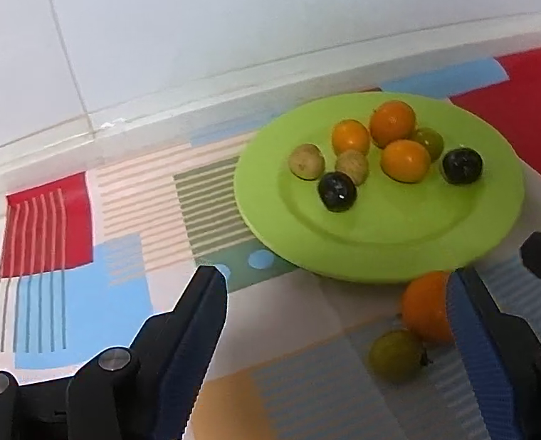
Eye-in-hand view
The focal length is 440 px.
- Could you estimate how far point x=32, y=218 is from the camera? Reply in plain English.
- Point x=32, y=218 sits 35 centimetres from the camera.
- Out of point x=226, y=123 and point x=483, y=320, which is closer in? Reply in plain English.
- Out of point x=226, y=123 and point x=483, y=320, closest to the camera is point x=483, y=320.
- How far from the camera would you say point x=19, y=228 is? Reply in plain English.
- The distance between the lens and point x=19, y=228 is 34 centimetres.
